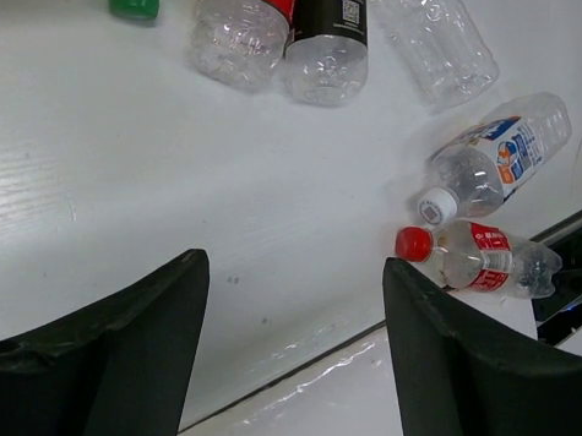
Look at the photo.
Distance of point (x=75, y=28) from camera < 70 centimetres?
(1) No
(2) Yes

(2) Yes

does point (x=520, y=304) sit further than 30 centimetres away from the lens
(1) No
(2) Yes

(2) Yes

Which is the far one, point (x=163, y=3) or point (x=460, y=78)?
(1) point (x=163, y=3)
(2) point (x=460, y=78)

(2) point (x=460, y=78)

